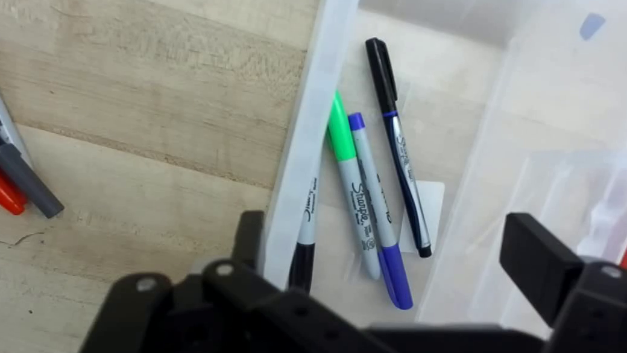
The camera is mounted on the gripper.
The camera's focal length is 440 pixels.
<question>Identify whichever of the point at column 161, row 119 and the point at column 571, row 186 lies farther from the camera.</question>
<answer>Of the point at column 161, row 119 and the point at column 571, row 186, the one with the larger depth is the point at column 161, row 119.</answer>
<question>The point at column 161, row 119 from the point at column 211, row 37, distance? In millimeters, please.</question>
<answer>The distance of the point at column 161, row 119 from the point at column 211, row 37 is about 60 millimeters.</answer>
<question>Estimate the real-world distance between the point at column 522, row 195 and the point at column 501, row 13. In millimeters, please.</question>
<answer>A string stretched from the point at column 522, row 195 to the point at column 501, row 13 would measure 116 millimeters.</answer>
